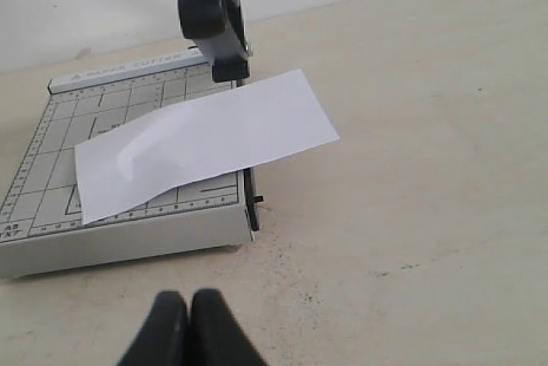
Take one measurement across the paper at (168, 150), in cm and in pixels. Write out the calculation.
Physical span ≈ 17.5 cm
Opposite edges: (78, 181), (317, 100)
Span in the image = sqrt((317 - 78)^2 + (181 - 100)^2) = 252 px
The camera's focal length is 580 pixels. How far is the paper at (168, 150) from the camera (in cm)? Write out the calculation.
Distance = focal length * physical span / span in the image = 580 * 17.5 / 252 = 40.3 cm
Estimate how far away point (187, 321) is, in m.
0.10
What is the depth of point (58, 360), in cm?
34.4
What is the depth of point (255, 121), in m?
0.40
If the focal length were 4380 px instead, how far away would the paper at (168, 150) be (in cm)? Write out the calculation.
Distance = focal length * physical span / span in the image = 4380 * 17.5 / 252 = 304.2 cm
